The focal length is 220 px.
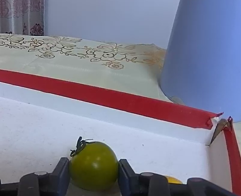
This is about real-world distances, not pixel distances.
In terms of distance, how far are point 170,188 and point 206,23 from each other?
8.28 inches

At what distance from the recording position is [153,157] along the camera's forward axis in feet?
0.619

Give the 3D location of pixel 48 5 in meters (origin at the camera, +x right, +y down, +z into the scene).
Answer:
(-0.393, -0.530, 1.150)

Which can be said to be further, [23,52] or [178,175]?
[23,52]

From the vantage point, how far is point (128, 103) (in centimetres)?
21.5

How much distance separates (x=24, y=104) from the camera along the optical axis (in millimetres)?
232

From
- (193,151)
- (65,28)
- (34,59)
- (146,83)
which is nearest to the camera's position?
(193,151)

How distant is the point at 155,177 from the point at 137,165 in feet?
0.284

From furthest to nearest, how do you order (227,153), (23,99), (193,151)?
(23,99) > (193,151) > (227,153)

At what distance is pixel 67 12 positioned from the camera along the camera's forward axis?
3.658 feet

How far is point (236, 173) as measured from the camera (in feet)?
0.474

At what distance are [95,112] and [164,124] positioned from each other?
69mm

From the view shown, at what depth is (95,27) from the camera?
1.082 m

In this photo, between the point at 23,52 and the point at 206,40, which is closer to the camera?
the point at 206,40

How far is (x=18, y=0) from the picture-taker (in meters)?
1.045

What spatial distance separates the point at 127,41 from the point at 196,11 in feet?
2.652

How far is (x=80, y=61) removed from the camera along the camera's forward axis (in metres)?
0.367

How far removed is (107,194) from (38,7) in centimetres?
124.6

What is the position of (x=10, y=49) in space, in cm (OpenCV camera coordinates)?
(-20.8, -9.6, 38.6)

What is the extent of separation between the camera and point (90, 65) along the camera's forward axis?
14.14 inches

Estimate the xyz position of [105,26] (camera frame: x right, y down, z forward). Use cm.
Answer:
(-6.9, -34.7, 105.8)

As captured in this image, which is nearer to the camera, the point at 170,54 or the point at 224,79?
the point at 224,79

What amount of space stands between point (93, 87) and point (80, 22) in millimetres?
988
